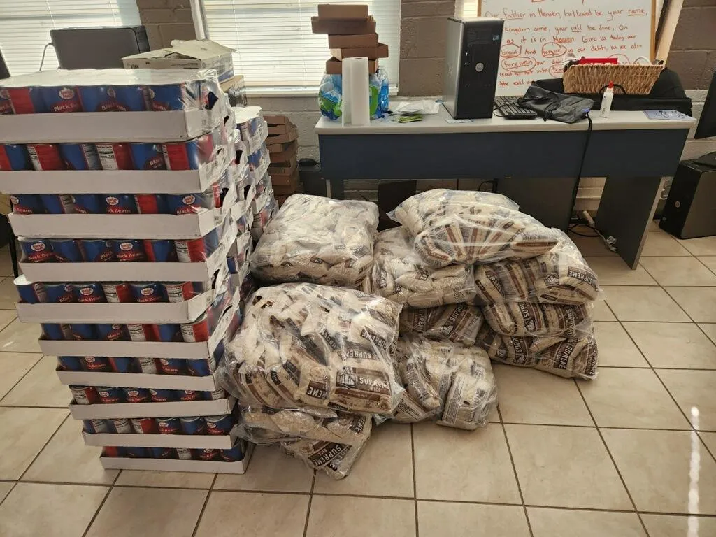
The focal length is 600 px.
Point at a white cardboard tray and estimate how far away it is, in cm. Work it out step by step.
Location: (122, 224)
Edge pixels: (12, 228), (228, 213)
Span in the image = sqrt((228 - 12)**2 + (228 - 213)**2) = 217 px
Real span ~ 46.5 cm
Depth = focal length * real span / span in the image = 600 * 46.5 / 217 = 128.6 cm
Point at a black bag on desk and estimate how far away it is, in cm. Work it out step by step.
Location: (651, 101)
Edge pixels: (533, 83), (689, 98)
Span in the image = sqrt((689 - 533)**2 + (98 - 83)**2) = 157 px
Real span ~ 59.6 cm
Depth = focal length * real span / span in the image = 600 * 59.6 / 157 = 227.8 cm
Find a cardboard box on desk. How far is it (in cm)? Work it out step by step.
Location: (186, 58)
Edge pixels: (122, 59), (231, 58)
Span in the image = sqrt((231 - 122)**2 + (59 - 58)**2) = 109 px
Real span ~ 36.0 cm
Depth = focal length * real span / span in the image = 600 * 36.0 / 109 = 198.2 cm
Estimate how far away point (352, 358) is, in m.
1.49
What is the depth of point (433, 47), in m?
2.58
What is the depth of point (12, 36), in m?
2.78
